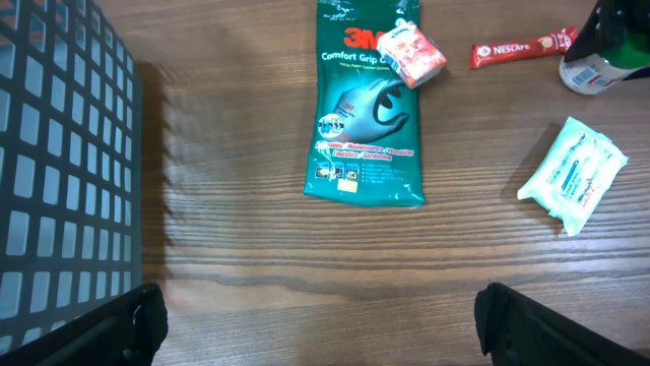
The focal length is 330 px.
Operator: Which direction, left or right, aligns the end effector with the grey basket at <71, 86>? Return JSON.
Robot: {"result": "left"}
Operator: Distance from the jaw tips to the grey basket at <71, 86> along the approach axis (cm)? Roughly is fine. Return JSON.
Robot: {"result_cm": 20}
